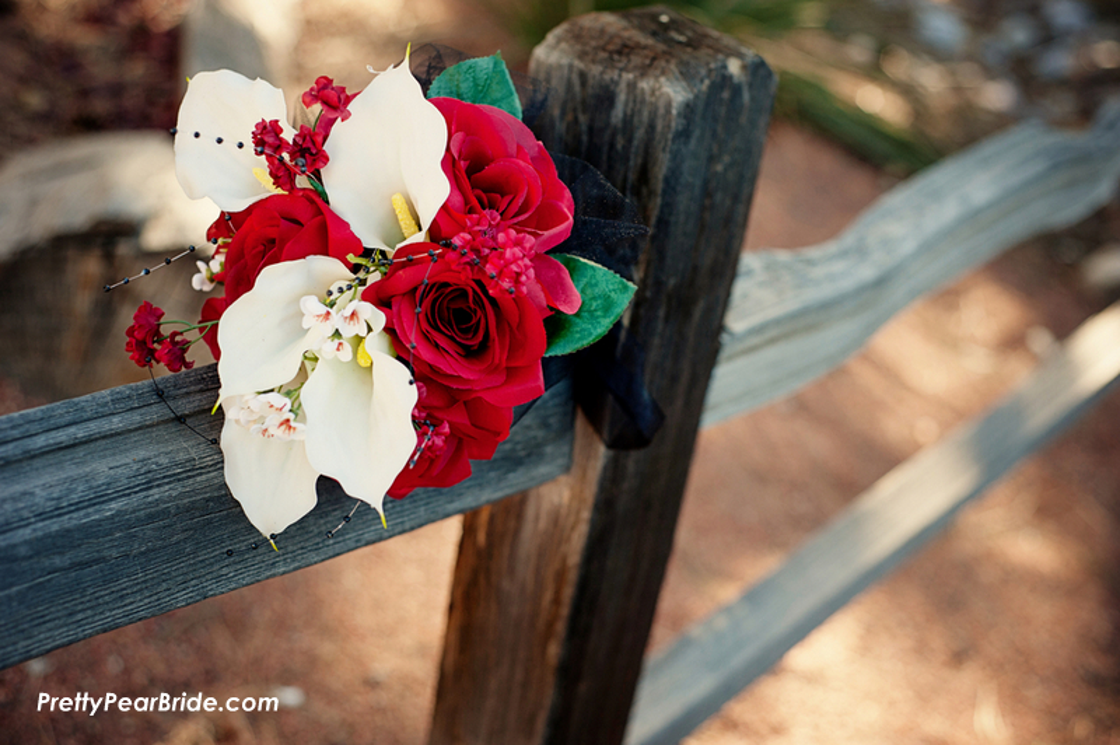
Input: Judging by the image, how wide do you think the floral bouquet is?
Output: 21.9 cm.
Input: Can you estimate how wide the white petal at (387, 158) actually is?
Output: 5.7 cm.
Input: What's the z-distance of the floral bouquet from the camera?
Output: 47.5 cm.
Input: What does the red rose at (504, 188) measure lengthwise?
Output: 12.7 cm.
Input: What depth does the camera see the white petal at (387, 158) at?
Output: 48.3 cm.
